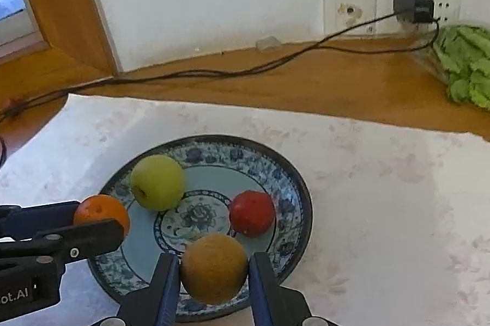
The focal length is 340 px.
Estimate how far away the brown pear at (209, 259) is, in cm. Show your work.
Actual size ≈ 2.5 cm
Edges: (200, 238), (228, 300)
Size in pixels = √((228 - 200)² + (300 - 238)²) = 68 px
Depth = focal length × actual size / size in pixels = 340 × 2.5 / 68 = 12.5 cm
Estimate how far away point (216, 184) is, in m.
0.286
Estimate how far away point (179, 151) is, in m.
0.310
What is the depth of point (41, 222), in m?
0.184
